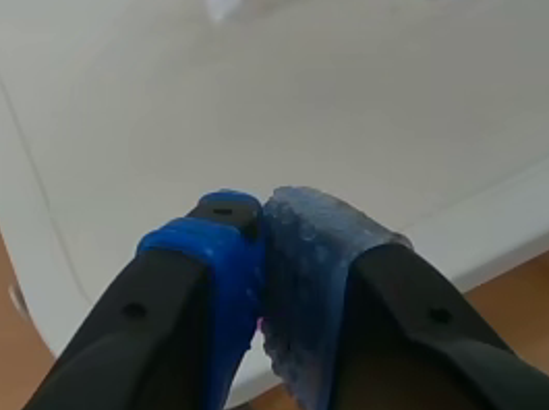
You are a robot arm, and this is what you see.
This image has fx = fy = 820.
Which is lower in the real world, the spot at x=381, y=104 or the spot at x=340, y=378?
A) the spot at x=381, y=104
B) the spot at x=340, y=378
A)
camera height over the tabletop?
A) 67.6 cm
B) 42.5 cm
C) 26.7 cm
C)
